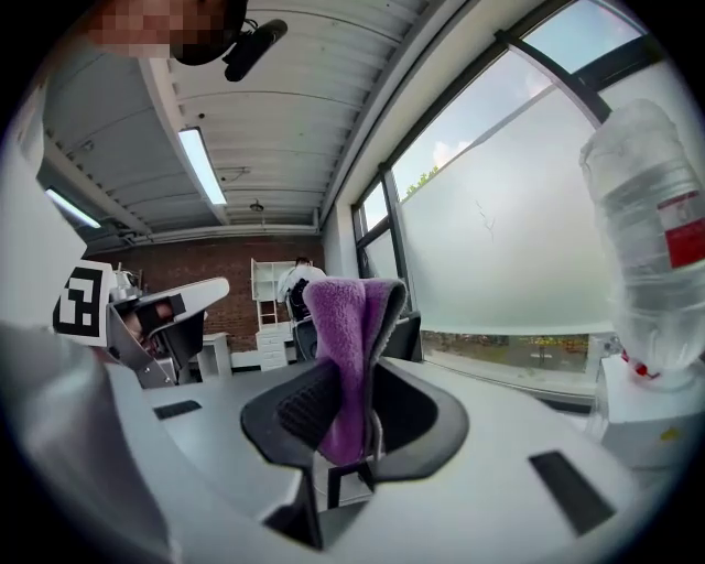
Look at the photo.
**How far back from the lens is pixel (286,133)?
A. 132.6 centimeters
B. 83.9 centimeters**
A.

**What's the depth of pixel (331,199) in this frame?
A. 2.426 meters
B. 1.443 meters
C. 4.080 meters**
A.

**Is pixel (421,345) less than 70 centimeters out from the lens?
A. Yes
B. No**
B.

